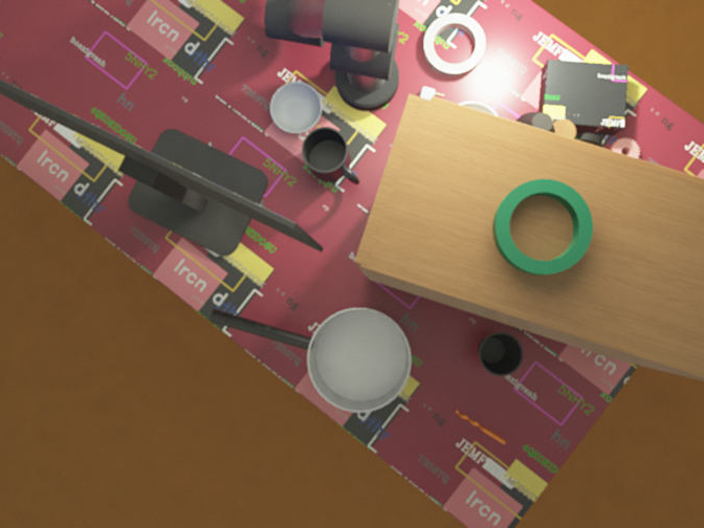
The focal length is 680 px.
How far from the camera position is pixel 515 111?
1218 millimetres

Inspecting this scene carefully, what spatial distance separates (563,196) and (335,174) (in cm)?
50.2

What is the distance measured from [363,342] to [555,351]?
337mm

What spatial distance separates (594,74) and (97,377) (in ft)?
4.799

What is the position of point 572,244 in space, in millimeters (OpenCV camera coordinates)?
(245, -21, 756)

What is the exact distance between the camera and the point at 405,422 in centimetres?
119.6

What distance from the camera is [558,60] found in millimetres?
1168

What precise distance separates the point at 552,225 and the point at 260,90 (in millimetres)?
672

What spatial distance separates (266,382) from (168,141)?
0.823 m

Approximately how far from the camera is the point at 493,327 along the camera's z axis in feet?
3.929

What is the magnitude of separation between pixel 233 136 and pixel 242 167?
6.2cm

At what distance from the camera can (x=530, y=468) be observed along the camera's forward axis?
3.872 feet

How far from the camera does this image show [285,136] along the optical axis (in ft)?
4.057

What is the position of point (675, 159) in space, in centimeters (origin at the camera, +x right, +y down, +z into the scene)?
(56.8, -18.3, 119.9)

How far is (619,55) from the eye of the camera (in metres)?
1.850

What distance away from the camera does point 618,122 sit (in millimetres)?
1157

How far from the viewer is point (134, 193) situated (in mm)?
1234

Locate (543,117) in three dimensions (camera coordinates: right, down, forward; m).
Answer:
(0.281, -0.215, 1.003)
